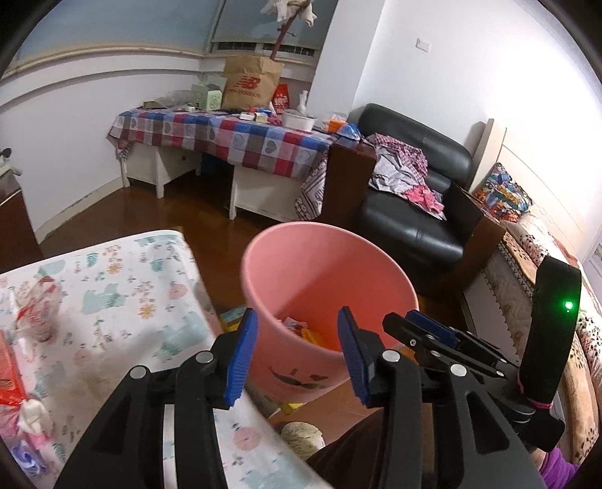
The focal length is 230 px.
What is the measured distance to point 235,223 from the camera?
1201 mm

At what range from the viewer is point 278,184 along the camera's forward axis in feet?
3.443

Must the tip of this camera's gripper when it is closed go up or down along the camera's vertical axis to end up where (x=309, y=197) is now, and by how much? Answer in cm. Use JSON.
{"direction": "up", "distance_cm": 27.8}

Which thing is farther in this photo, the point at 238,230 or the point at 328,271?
the point at 238,230

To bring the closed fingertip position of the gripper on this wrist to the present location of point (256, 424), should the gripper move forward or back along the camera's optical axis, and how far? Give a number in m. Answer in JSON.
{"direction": "forward", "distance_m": 0.020}

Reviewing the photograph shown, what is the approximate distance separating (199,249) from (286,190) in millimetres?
485

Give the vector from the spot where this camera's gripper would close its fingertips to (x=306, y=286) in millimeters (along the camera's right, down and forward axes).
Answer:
(13, 21, 288)

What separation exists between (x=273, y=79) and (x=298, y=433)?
1.610 m

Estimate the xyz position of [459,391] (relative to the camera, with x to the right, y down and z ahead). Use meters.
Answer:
(0.053, 0.045, 0.053)

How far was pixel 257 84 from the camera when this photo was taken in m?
1.040

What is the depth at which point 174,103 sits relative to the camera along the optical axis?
40.19 inches

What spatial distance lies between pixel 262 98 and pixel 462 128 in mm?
1337

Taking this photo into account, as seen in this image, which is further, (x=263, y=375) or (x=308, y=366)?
(x=263, y=375)

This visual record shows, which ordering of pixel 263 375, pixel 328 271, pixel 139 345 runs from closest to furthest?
pixel 139 345, pixel 263 375, pixel 328 271

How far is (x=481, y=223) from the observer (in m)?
0.798

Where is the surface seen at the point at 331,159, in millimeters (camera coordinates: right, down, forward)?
(125, -373, 841)

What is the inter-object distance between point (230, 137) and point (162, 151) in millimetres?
517

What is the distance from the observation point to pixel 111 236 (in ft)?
2.915

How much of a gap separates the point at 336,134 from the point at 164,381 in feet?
4.287

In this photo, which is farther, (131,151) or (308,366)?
(131,151)

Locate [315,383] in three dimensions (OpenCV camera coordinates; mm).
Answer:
(20, 154, 249)

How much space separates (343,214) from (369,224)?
119 mm

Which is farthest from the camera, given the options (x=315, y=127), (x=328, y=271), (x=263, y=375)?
(x=315, y=127)

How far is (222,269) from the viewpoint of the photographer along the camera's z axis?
93.9cm

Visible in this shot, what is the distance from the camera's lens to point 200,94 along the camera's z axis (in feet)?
3.356

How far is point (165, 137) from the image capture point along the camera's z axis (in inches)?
37.47

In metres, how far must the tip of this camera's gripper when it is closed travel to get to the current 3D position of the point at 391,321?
0.095
